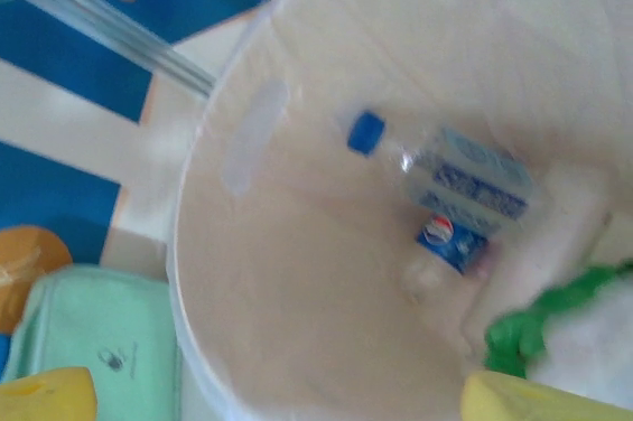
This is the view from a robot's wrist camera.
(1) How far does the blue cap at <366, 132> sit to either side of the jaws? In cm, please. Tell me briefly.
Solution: Estimate: 7.0 centimetres to the right.
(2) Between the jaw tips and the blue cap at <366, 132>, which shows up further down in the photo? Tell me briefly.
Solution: The jaw tips are further down in the photo.
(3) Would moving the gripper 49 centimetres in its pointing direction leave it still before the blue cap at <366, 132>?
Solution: no
